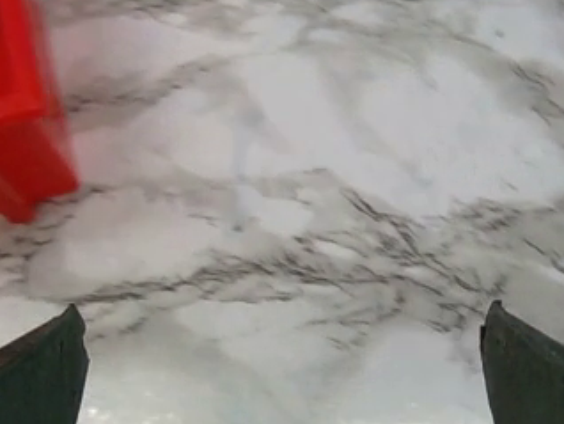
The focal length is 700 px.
The range from the camera to the spot at (224, 75) is 32.9 cm.
When the spot at (385, 251) and the spot at (527, 13) are compared by camera distance, the farther is the spot at (527, 13).
Measured from the camera, the spot at (107, 98) sits behind the spot at (98, 341) by 4.4 cm.
Seen from the camera, the spot at (235, 258) lies at a depth of 29.4 cm.
The depth at the spot at (91, 251) is 29.7 cm.
A straight line from the spot at (91, 251) to the spot at (527, 13) would be 23.4 cm long.
